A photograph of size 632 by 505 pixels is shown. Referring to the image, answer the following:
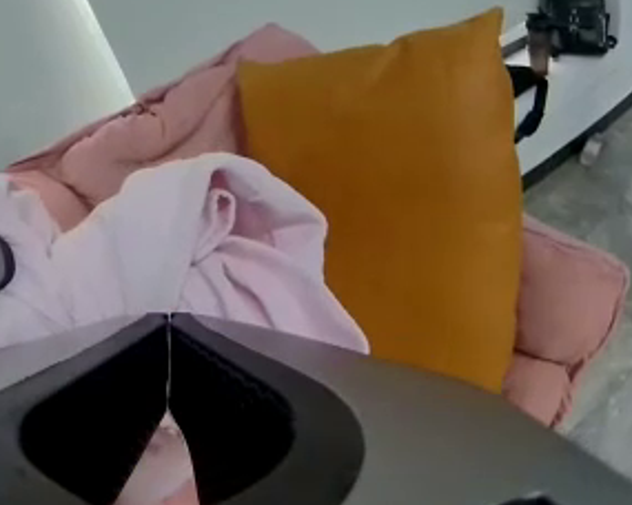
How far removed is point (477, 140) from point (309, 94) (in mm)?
211

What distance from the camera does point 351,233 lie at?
17.19 inches

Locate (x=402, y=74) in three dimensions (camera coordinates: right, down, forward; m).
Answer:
(0.115, -0.201, 0.383)

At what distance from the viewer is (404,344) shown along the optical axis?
0.455 meters

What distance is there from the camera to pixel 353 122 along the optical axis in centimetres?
40.5

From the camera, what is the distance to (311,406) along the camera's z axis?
7.3 cm

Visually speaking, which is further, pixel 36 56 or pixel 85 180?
pixel 36 56

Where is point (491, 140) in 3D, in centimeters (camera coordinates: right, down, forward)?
(20.3, -11.1, 37.9)

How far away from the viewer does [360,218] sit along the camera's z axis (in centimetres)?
42.9

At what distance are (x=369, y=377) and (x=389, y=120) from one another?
0.363 meters

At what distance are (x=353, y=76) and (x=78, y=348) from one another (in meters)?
0.422

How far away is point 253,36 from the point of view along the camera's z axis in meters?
0.544

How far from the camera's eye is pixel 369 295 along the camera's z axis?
450mm

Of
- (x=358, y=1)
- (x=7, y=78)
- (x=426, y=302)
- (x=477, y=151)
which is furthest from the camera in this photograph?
(x=358, y=1)

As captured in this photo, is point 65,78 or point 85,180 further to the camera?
point 65,78

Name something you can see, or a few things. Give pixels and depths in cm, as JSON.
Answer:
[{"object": "pillow", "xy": [393, 189], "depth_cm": 41.0}]

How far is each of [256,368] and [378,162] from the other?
360 millimetres

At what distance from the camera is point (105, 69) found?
23.80 inches
